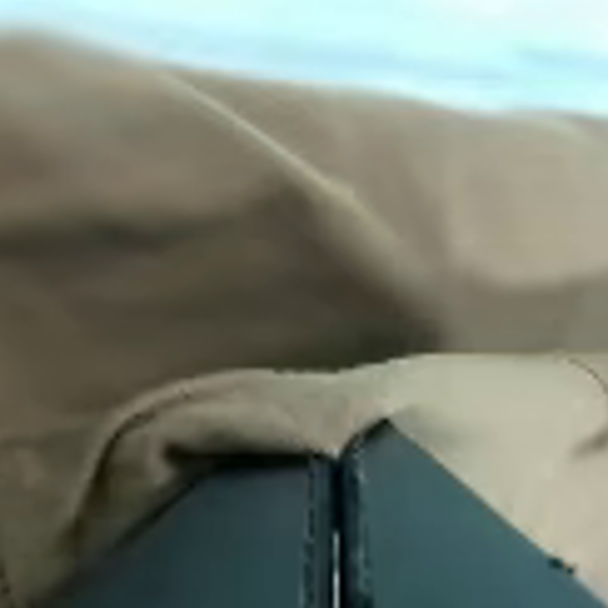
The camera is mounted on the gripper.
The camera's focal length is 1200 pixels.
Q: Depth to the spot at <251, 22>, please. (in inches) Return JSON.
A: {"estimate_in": 9.2}
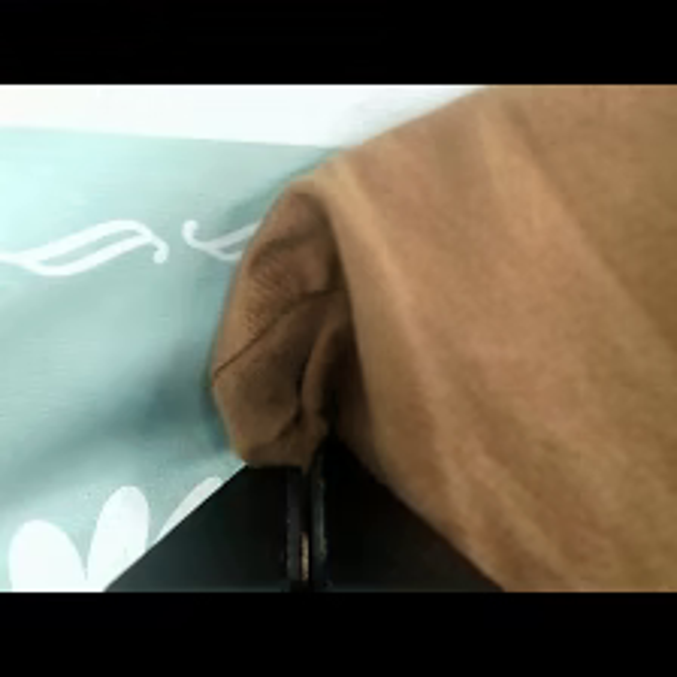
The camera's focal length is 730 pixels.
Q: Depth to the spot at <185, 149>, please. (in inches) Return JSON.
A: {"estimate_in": 4.3}
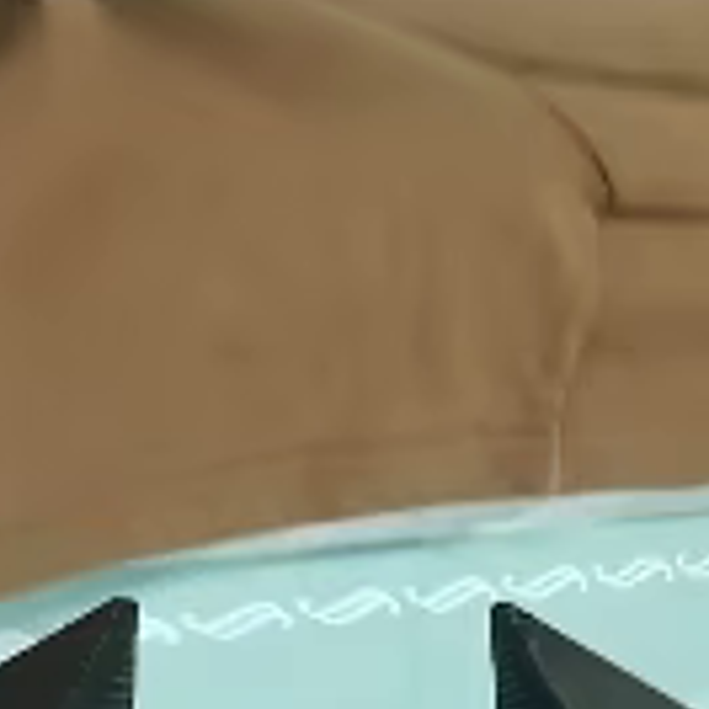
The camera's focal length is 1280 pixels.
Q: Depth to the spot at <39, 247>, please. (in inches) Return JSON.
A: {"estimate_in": 12.8}
